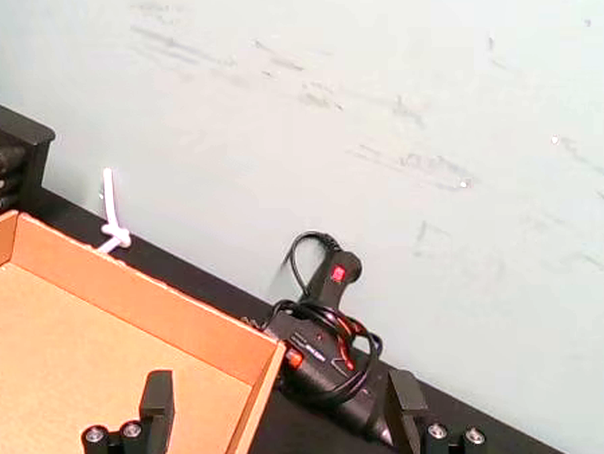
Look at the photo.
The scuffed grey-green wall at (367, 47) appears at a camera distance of 361 mm.
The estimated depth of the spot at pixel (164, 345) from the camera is 341 mm.
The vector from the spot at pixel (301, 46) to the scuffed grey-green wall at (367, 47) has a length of 46 mm.
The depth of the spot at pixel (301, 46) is 370 mm.
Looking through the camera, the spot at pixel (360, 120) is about 378 mm away.
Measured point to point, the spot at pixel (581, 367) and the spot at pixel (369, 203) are 197 mm apart.
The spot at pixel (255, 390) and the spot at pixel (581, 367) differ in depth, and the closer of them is the spot at pixel (255, 390).
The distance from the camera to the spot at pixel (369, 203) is 396 mm.
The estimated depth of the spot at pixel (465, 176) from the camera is 374 mm.
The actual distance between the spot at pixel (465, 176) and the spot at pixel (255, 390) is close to 202 mm.
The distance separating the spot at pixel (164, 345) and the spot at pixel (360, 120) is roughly 205 mm.
